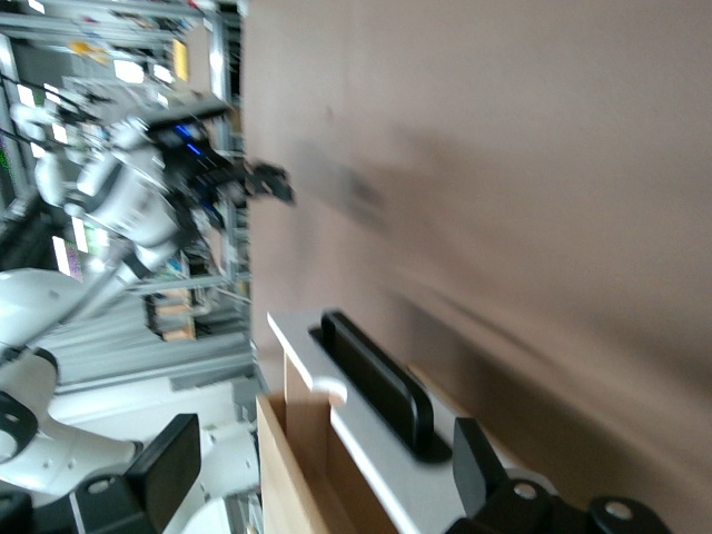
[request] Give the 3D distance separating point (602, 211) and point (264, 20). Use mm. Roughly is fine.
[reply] 1002 millimetres
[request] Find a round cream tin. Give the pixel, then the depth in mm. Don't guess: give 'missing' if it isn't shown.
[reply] missing
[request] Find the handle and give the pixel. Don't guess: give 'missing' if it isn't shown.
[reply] (379, 385)
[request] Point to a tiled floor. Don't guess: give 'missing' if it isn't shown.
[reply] missing
